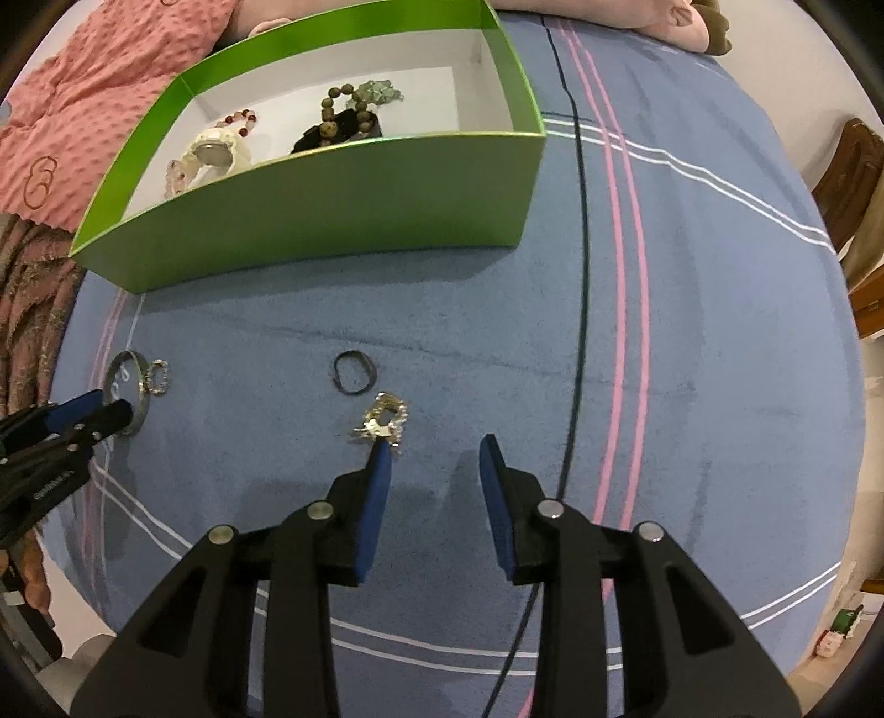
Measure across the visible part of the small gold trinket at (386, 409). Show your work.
Physical size ≈ 2.0 cm
Edges: (376, 437), (392, 394)
Size in pixels = √((392 − 376)² + (437 − 394)²) = 46 px
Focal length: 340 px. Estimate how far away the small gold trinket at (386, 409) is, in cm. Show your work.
Distance = focal length × physical size / size in pixels = 340 × 2.0 / 46 = 14.8 cm
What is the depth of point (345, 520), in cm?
7.6
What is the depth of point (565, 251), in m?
0.159
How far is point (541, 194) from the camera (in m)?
0.168
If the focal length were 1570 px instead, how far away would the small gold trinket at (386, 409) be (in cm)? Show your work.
Distance = focal length × physical size / size in pixels = 1570 × 2.0 / 46 = 68.3 cm
